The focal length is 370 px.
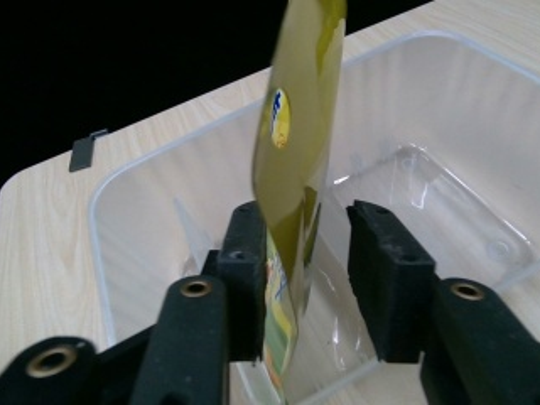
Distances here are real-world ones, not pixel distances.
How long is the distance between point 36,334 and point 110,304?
14.7 cm

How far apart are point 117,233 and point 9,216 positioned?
20.4 centimetres

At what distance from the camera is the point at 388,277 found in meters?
0.07

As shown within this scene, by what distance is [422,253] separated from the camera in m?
0.08

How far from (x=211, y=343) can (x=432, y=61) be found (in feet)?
0.79

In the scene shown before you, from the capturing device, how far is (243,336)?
0.08m

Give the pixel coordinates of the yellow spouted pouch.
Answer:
(299, 127)

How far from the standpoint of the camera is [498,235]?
0.766ft

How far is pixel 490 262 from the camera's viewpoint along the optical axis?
0.23m

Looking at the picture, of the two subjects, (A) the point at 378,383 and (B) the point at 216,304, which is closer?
(B) the point at 216,304

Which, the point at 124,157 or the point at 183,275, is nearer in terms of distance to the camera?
the point at 183,275

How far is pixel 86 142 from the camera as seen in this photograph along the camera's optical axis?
0.38 metres

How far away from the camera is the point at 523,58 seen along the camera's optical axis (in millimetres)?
330

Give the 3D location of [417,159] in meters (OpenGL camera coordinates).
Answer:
(0.114, 0.033, -0.281)

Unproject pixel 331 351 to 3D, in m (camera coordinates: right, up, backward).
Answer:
(0.036, -0.087, -0.213)

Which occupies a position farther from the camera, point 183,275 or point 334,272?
point 183,275

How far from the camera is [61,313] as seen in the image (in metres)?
0.26

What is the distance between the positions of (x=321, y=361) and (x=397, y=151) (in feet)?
0.55
